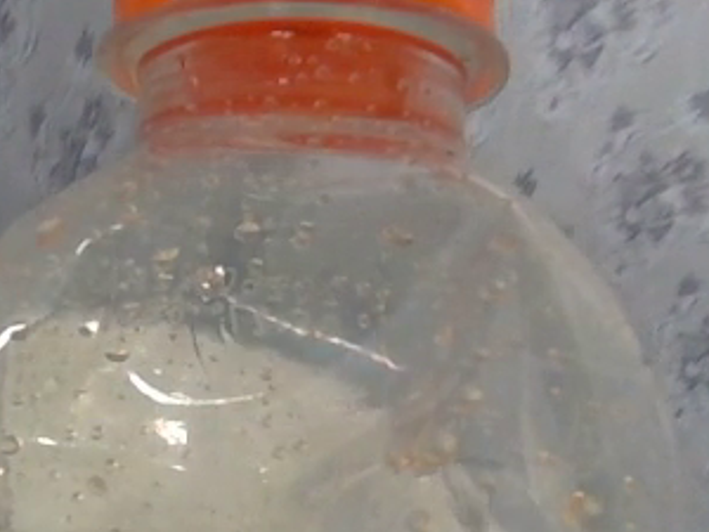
Looking at pixel (216, 100) and pixel (660, 336), the camera sits closer to pixel (216, 100).
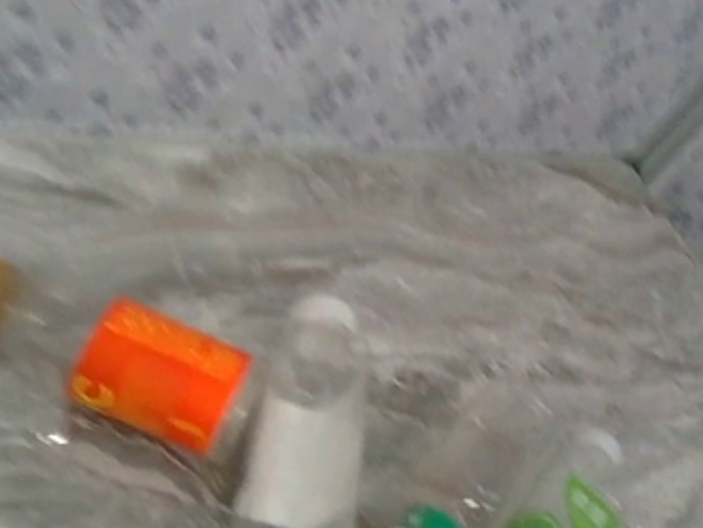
Looking at pixel (369, 226) and pixel (45, 337), the camera sits closer to pixel (45, 337).
